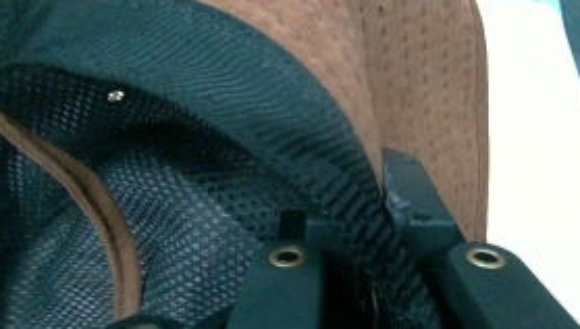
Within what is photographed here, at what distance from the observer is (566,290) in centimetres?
22.4

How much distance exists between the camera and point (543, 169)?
27.3 centimetres

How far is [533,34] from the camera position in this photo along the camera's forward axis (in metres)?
0.361

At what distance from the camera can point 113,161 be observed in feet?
0.422

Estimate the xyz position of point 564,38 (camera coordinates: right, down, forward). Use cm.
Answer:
(22.4, -10.3, 35.6)

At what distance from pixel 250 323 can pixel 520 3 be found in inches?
16.78

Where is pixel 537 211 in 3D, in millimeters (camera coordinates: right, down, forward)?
(144, 27, 255)

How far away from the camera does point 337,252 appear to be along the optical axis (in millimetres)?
78

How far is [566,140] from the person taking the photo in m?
0.286

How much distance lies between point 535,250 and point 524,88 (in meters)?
0.137

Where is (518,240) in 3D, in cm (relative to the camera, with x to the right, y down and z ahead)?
(12.7, 4.2, 24.3)

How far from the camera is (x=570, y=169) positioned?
10.66 inches

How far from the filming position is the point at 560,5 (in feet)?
4.648

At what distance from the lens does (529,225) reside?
0.818 ft
